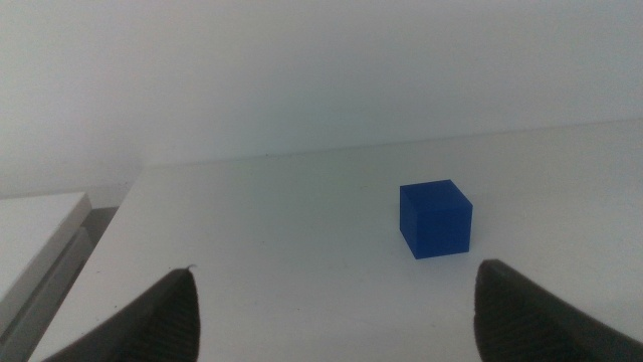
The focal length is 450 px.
**Please estimate how far the point at x=513, y=63 lies from the point at x=192, y=27. [cm]**
approximately 41.5cm

**What's nearer the camera in this picture, the point at x=612, y=284 or the point at x=513, y=63?**
the point at x=612, y=284

**The point at x=327, y=245 is how far from the camera? [cm]**
approximately 44.2cm

